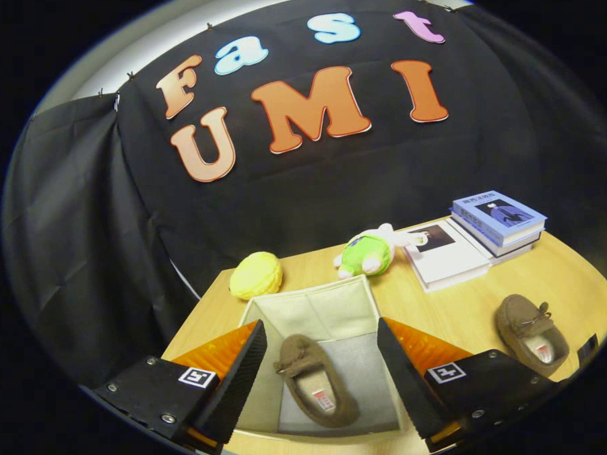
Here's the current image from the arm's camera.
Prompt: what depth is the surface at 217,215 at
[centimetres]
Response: It's roughly 88.2 centimetres from the lens.

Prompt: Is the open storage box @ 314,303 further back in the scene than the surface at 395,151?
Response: No

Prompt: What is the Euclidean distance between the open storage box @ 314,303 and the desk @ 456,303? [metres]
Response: Roughly 0.289 metres in a straight line.

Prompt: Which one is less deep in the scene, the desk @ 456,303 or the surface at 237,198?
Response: The nearer one is the desk @ 456,303.

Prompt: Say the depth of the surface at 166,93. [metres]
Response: Its depth is about 0.663 metres.

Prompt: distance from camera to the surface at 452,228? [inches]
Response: Close to 21.2 inches.

